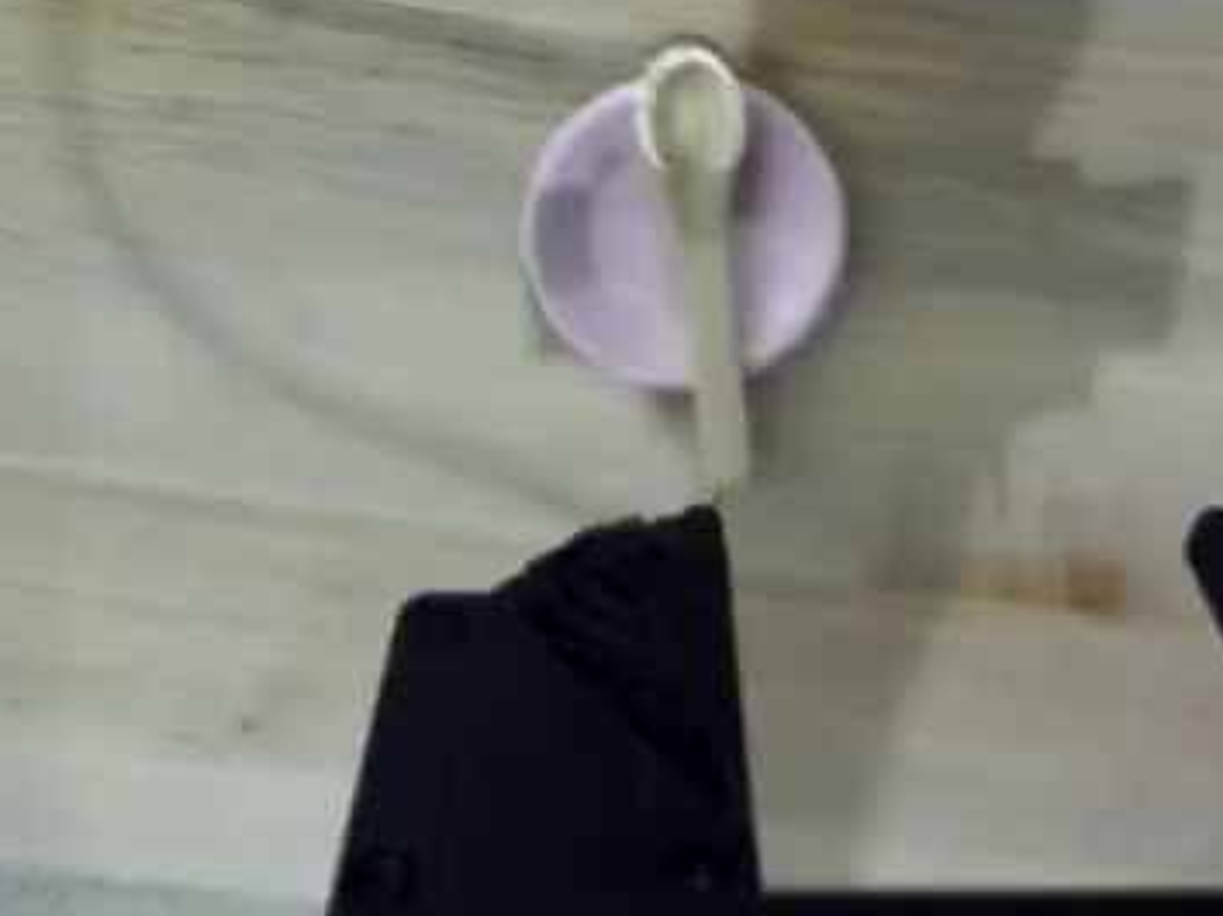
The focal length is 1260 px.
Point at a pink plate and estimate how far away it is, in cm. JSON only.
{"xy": [609, 250], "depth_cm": 31.5}
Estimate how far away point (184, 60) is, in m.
0.301
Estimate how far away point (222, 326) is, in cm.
32.8
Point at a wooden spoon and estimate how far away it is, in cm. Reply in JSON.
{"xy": [699, 226], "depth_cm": 30.1}
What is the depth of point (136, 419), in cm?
33.7
